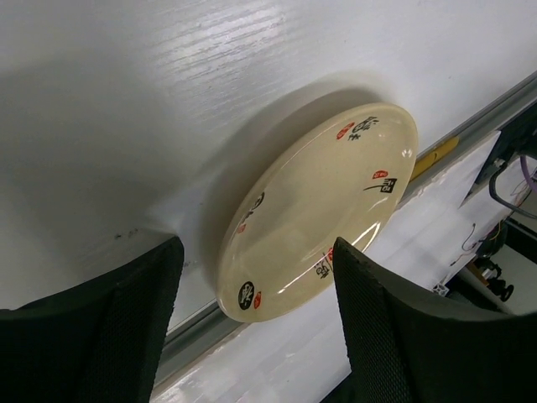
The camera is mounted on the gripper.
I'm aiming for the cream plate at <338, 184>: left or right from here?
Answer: right
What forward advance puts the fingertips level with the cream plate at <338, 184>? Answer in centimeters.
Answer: 5.6
